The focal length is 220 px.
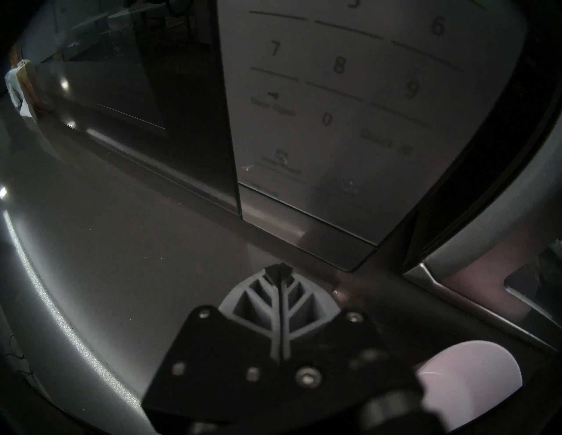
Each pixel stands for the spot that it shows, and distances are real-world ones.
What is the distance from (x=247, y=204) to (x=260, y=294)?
61mm

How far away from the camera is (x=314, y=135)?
76 millimetres

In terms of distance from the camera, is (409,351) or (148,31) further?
(409,351)

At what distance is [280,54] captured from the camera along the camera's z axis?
0.198 ft

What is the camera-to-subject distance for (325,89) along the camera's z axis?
6.2cm

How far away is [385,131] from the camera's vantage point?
62 millimetres

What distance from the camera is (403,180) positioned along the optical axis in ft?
0.234

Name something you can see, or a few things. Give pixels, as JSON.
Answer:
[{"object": "pink bowl", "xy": [474, 382]}]

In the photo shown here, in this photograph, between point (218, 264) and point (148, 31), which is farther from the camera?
point (218, 264)

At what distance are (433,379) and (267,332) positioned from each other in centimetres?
13.3

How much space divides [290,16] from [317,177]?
0.057 metres

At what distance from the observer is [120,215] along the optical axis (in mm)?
173

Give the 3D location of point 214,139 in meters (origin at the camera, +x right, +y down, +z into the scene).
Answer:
(-0.032, -0.038, 0.107)

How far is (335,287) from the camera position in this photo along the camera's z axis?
0.493 ft

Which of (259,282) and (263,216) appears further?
(263,216)

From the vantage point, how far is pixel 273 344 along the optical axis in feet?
0.201

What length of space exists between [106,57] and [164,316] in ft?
0.545

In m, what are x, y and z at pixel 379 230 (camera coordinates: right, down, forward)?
(0.047, 0.008, 0.096)
